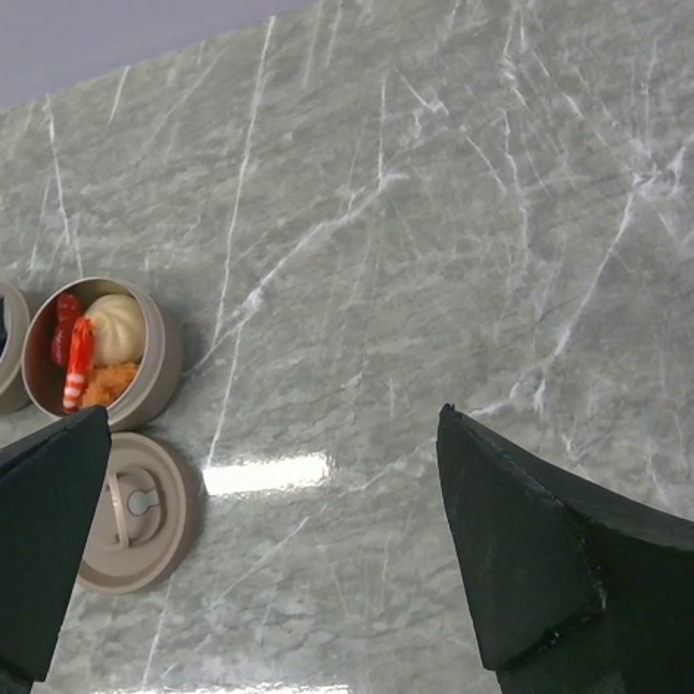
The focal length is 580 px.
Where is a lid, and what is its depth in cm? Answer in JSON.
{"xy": [146, 523], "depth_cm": 41.3}
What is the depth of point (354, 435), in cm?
40.3
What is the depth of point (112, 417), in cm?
41.0
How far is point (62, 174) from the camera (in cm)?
54.7
